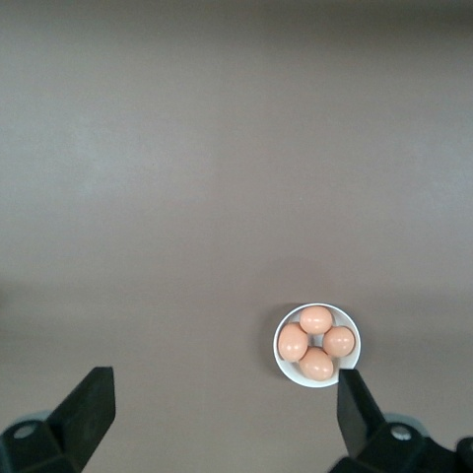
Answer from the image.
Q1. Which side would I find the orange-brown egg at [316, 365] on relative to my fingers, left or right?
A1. The orange-brown egg at [316, 365]? right.

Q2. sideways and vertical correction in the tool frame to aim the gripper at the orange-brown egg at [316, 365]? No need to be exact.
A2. Move 10 cm to the right and 15 cm down.

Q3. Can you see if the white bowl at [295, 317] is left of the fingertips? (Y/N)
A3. N

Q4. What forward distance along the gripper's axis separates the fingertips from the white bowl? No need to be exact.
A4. Still 39 cm.

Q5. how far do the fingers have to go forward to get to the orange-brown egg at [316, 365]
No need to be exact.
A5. Estimated 33 cm.

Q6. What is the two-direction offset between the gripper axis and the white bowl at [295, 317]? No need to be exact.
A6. The in-plane displacement from the gripper axis to the white bowl at [295, 317] amounts to 7 cm to the right and 10 cm down.

